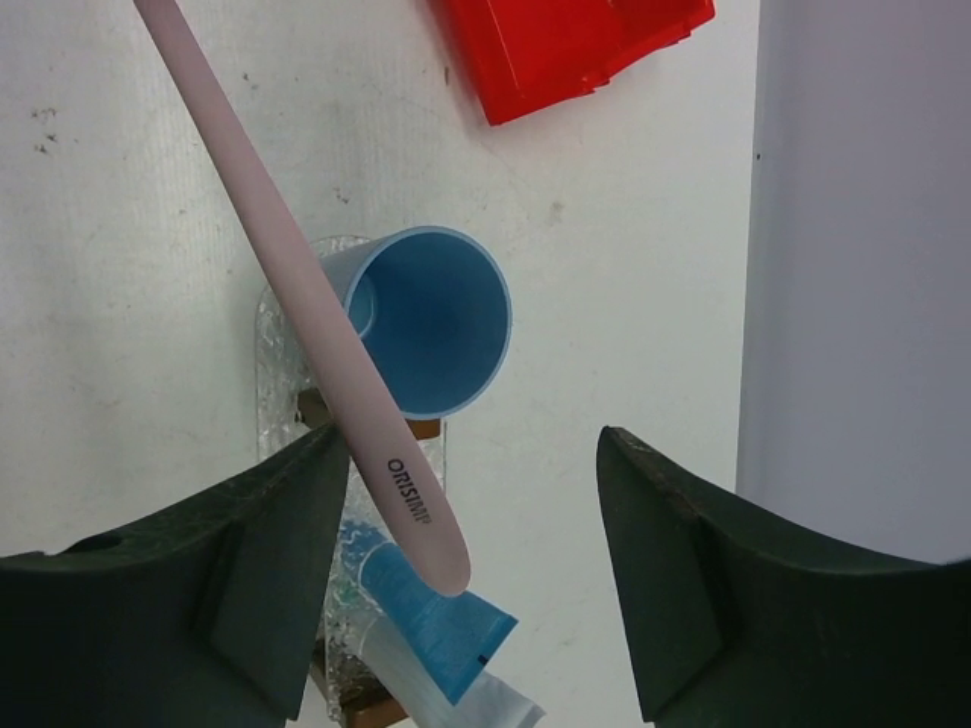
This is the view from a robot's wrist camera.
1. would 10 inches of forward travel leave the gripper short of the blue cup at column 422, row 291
No
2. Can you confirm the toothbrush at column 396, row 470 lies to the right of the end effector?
No
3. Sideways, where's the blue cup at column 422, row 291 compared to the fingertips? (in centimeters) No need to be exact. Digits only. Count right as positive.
-3
